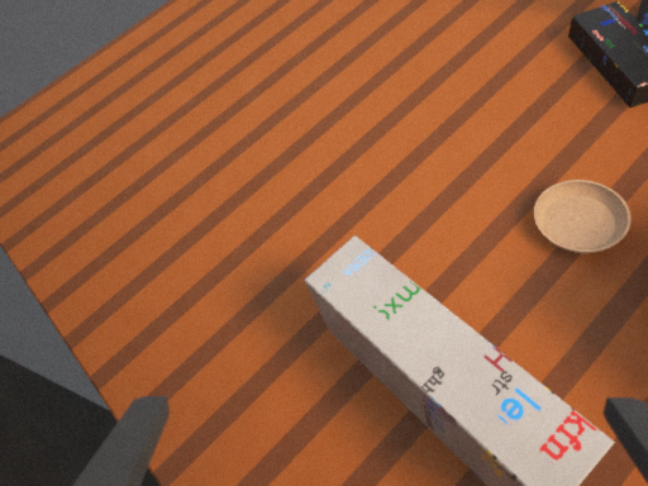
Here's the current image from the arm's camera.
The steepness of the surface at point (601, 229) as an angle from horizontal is 0°.
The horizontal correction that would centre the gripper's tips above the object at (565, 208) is 8.3 in.
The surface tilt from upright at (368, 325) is 90°.
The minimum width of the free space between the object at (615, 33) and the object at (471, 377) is 9.6 in.
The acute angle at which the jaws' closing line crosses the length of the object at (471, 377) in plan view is 48°.
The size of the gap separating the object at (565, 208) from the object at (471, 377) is 4.1 in.
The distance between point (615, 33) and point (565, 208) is 6.6 in.
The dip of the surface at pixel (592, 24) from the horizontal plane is 1°.
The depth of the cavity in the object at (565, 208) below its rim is 0.3 in.
